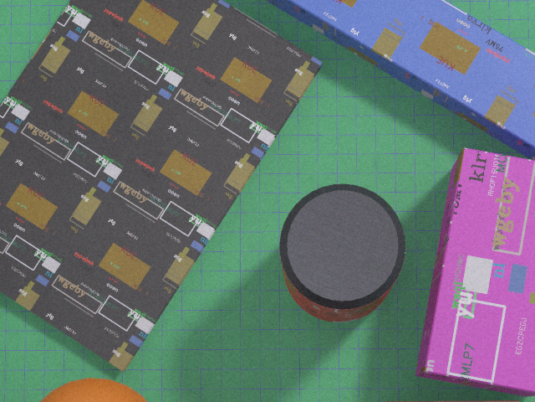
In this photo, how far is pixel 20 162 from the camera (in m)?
0.985

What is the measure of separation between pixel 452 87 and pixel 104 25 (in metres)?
0.212

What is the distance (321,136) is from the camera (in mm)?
992

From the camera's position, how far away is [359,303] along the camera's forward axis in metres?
0.858

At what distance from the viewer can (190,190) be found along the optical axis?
0.980 metres

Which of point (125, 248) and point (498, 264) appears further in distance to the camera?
point (125, 248)

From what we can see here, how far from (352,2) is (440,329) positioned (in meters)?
0.203

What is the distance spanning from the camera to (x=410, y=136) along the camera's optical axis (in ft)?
3.250

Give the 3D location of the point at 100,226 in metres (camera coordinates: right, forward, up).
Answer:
(-0.099, 0.978, -0.015)

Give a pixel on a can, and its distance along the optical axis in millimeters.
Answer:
(341, 252), 860 millimeters

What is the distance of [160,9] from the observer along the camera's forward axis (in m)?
0.995

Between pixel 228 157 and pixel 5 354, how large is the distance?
0.176 metres

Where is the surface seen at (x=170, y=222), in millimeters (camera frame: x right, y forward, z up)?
(-58, 977, -13)

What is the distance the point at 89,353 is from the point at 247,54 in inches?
7.94

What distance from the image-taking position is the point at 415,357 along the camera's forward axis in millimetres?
973

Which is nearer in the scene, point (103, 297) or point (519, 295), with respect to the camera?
point (519, 295)

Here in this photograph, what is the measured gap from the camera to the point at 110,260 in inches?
38.40
